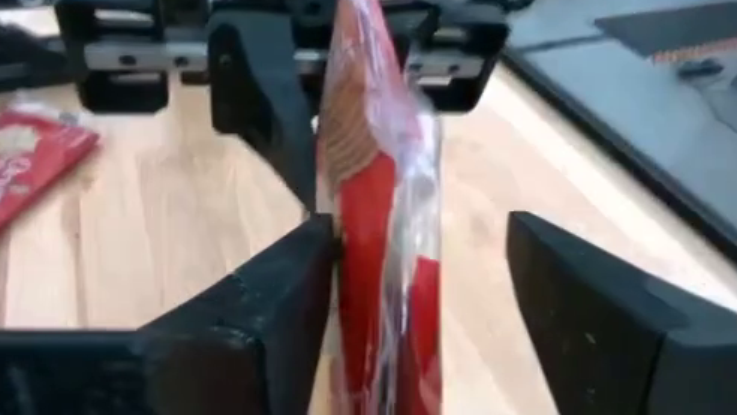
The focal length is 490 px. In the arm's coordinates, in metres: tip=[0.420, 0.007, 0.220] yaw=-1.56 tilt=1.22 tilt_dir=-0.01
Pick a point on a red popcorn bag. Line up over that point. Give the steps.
Red popcorn bag: pixel (378, 131)
Where the gripper would land: (418, 229)
Offset right in the image: about -0.011 m
Offset up in the image: about 0.002 m
Image right, in the arm's axes = (cos(yaw), sin(yaw)) = (cos(-1.56), sin(-1.56)) = (0.011, -1.000)
Image up, in the arm's axes = (-sin(yaw), cos(yaw)) = (1.000, 0.011)
Move = offset right * image right + offset up * image up = -0.011 * (0.011, -1.000) + 0.002 * (1.000, 0.011) = (0.002, 0.011) m
Target = tip + move = (0.420, 0.007) + (0.002, 0.011) = (0.422, 0.018) m
Distance to move = sqrt(0.002^2 + 0.011^2) = 0.011 m
Lined up before the move (within 0.02 m)? 0.011 < 0.02, so yes
